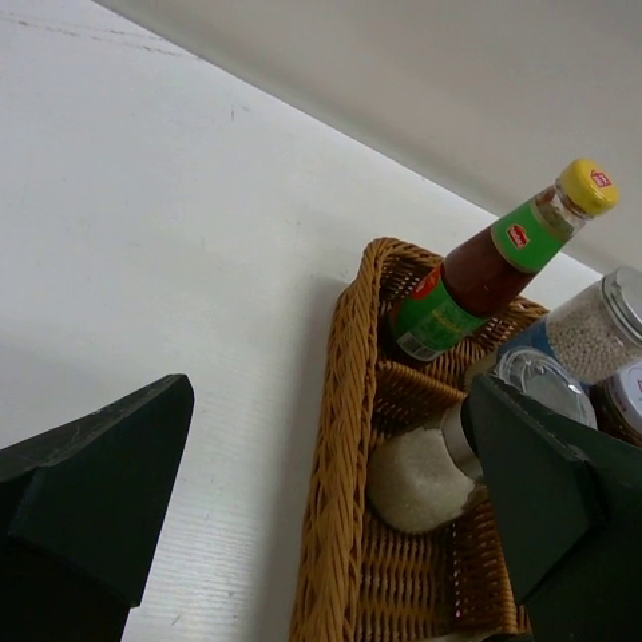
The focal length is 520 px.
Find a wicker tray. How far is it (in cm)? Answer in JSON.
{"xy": [373, 582], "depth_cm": 29.8}
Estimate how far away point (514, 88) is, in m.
0.55
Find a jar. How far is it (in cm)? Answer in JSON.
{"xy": [635, 401], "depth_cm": 36.5}
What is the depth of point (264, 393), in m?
0.34
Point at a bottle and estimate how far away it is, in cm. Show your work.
Position in the image: (492, 266)
Endpoints: (385, 349), (610, 180)
Size in pixels = √((610 − 385)² + (349 − 180)²) = 281 px
True size ≈ 18.9 cm
Distance from the camera = focal length × true size ÷ size in pixels = 520 × 18.9 ÷ 281 = 35.0 cm
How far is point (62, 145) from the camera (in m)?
0.37
